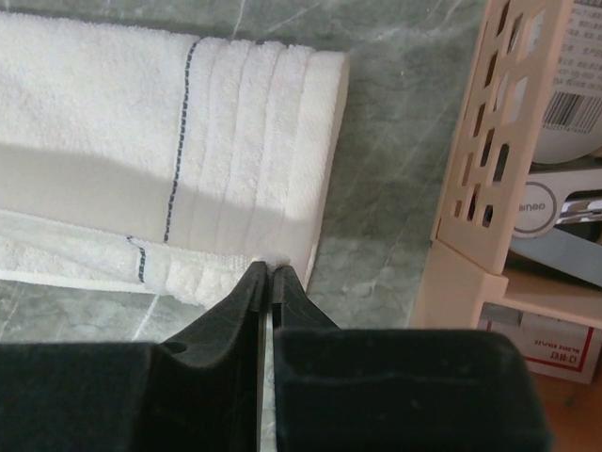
Range to the orange slotted file rack @ <484, 141>? Measure in mm. Roughly is fine.
Answer: 159 millimetres
Could you work out the distance between the point at <535, 225> and the orange slotted file rack @ <484, 141>? Measure in mm. Roughly is fine.
Answer: 41 millimetres
Give an estimate of the distance between the point at <328, 194> and the point at <409, 88>. Measure in mm. Roughly is fine.
Answer: 64 millimetres
How far away does the point at <535, 225> sit from the point where this was shot? Measure in mm. Roughly is fine.
Answer: 168 millimetres
Distance from the point at <135, 191> to the point at <311, 374>? Measure in mm. Roughly is fine.
Answer: 197 millimetres
